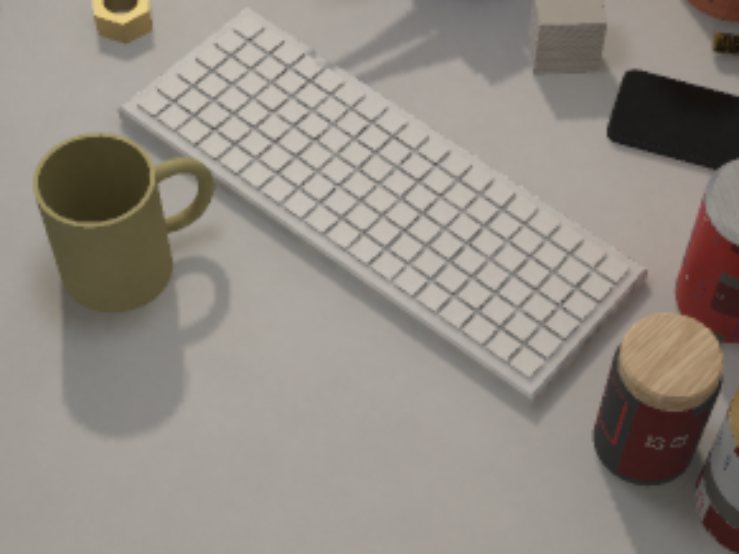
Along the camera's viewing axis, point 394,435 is 0.900 metres out.
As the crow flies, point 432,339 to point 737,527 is 0.232 metres.
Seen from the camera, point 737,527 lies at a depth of 0.826 metres.
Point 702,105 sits 1.044 metres from the camera.
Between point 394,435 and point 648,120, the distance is 0.311 metres.
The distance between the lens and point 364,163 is 1.004 metres.
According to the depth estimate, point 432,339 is 0.938 metres from the camera.
